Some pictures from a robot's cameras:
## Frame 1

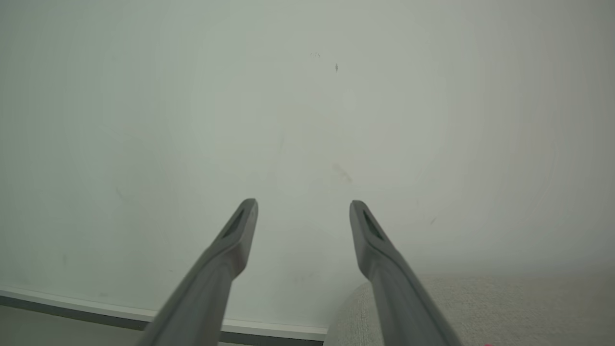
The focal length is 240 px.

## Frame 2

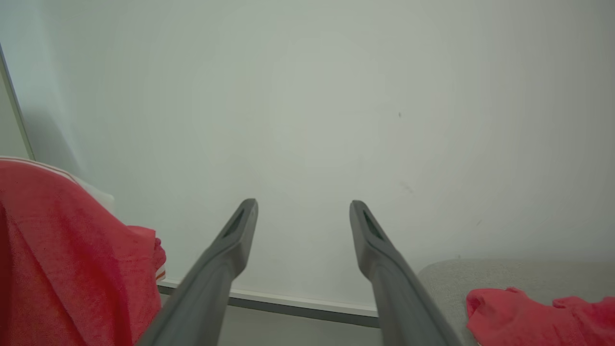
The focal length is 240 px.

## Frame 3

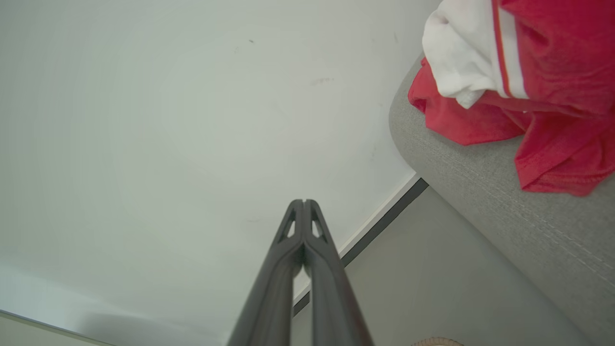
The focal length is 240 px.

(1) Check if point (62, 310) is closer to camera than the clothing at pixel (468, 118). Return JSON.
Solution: {"answer": false}
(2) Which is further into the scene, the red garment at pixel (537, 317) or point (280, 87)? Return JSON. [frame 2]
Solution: {"answer": "point (280, 87)"}
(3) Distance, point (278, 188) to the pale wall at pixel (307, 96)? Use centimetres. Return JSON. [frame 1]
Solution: {"answer_cm": 15.8}
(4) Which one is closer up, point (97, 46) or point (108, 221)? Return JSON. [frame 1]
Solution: {"answer": "point (97, 46)"}
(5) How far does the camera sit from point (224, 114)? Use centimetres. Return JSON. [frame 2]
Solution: {"answer_cm": 58.7}
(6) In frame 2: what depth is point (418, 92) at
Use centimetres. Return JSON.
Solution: {"answer_cm": 46.5}
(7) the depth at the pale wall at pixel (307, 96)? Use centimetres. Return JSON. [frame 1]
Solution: {"answer_cm": 35.3}
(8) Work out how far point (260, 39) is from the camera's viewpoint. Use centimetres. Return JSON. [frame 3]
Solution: {"answer_cm": 47.6}
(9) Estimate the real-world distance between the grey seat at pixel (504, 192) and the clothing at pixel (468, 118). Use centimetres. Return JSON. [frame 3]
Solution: {"answer_cm": 7.1}
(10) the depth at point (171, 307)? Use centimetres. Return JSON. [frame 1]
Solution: {"answer_cm": 5.9}
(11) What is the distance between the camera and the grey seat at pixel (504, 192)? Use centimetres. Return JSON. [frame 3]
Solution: {"answer_cm": 19.2}
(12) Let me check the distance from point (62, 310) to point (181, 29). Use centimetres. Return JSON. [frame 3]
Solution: {"answer_cm": 108.7}
